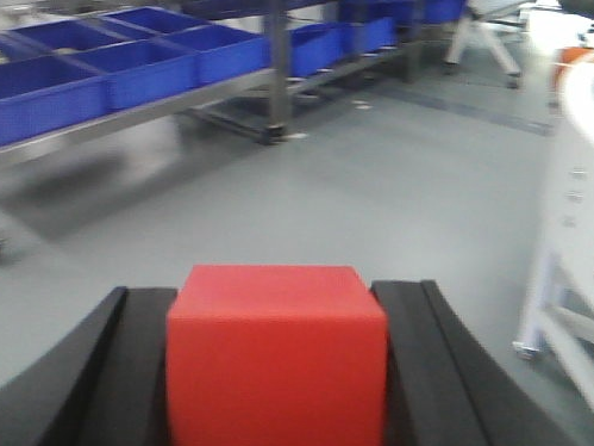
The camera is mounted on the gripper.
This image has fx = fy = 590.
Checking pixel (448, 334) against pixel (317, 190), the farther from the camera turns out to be pixel (317, 190).
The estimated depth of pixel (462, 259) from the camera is 211 cm.
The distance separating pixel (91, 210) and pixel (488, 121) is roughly 220 cm.
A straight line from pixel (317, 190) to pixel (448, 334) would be 245 cm long.
